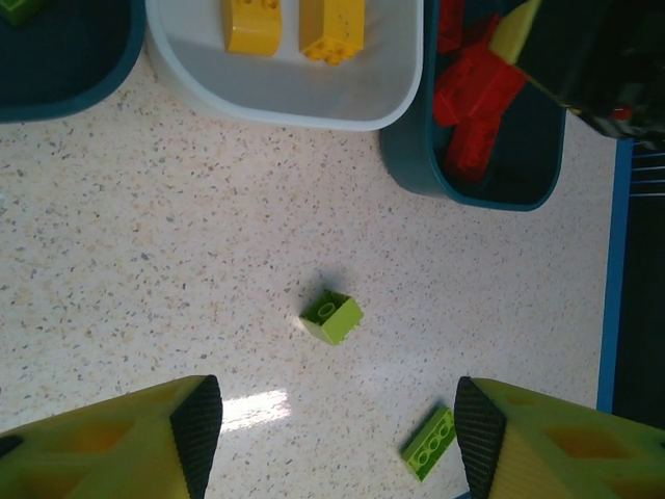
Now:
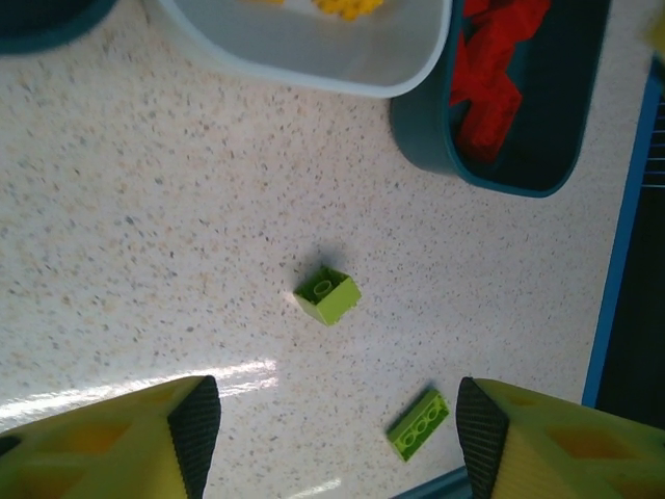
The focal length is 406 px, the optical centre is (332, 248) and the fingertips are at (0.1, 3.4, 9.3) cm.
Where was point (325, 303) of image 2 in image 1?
[329, 323]
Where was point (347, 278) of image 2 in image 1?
[349, 299]
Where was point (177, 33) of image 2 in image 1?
[180, 87]
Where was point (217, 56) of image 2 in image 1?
[216, 104]
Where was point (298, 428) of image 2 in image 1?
[312, 451]
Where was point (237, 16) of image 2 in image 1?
[233, 68]
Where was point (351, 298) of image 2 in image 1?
[354, 318]
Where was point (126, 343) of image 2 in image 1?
[144, 372]
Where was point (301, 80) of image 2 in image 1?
[294, 120]
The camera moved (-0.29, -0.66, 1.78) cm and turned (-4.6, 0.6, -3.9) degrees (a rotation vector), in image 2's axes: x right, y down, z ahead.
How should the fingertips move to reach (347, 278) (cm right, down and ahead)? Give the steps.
Same point in image 1: (349, 299)
Lens distortion: small
Without the rotation = (349, 299) rotated by (4.6, -0.6, 3.9) degrees = (342, 267)
Disparity in y = 267 - 278 = -11 px
Pixels from centre = 267 - 248 = 19 px
Depth = (focal length * move down - pixels from centre * move ahead) / disparity = (406 * (-0.66) - 19 * 1.78) / (-11) = (-267.96 - 33.82) / (-11) = -301.78 / (-11) = 27.4 cm
Right of the camera = (x - centre x) * depth / focal length = (347 - 332) * 27.4 / 406 = 1.0 cm
Down from the camera = (y - centre y) * depth / focal length = (278 - 248) * 27.4 / 406 = 2.0 cm
From the fingertips = (right, down, depth) - fingertips = (1.0, 2.0, 27.4) - (0.1, 3.4, 9.3) = (0.9, -1.4, 18.1) cm
Between the fingers? no
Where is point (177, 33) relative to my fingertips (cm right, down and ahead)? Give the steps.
Same point in image 1: (180, 87)
Lens distortion: small
Without the rotation = (180, 87) rotated by (4.6, -0.6, 3.9) degrees = (182, 37)
Disparity in x = 182 - 177 = 5 px, too small to triangulate
Estimated depth ≈ 16.2 cm
Right of the camera ≈ -6.3 cm
Down from the camera ≈ -8.7 cm
From the fingertips = (right, down, depth) - fingertips = (-6.3, -8.7, 16.2) - (0.1, 3.4, 9.3) = (-6.4, -12.1, 6.9) cm
Between the fingers? no
